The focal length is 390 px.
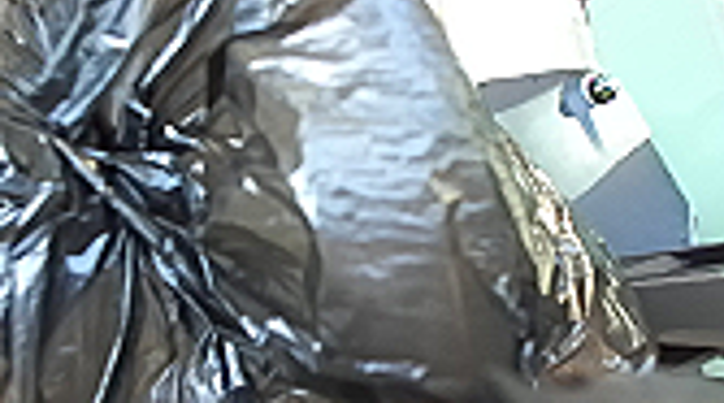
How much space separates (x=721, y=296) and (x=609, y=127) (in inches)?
16.84

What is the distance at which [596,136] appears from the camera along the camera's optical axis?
55.0 centimetres

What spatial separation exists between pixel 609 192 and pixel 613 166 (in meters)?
0.04

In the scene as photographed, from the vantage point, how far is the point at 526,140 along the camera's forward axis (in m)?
0.50

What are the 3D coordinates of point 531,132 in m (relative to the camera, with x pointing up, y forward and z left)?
(0.089, 0.505, -0.218)

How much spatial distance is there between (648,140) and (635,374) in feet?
2.06

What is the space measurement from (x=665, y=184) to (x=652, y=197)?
51mm

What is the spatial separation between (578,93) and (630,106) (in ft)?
0.41

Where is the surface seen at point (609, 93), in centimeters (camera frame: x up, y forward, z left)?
(15.3, 54.9, -34.7)

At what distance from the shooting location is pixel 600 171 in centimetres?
53.8

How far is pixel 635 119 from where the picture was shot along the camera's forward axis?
23.61 inches

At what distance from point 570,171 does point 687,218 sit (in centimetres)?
24.4

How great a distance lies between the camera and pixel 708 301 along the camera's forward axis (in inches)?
8.23

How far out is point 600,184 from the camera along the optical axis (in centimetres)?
53.4

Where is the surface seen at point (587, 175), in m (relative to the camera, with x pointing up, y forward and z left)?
(0.035, 0.526, -0.303)

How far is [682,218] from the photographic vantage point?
591 millimetres

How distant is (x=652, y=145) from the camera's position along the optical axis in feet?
1.99

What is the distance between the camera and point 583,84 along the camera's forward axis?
1.805ft
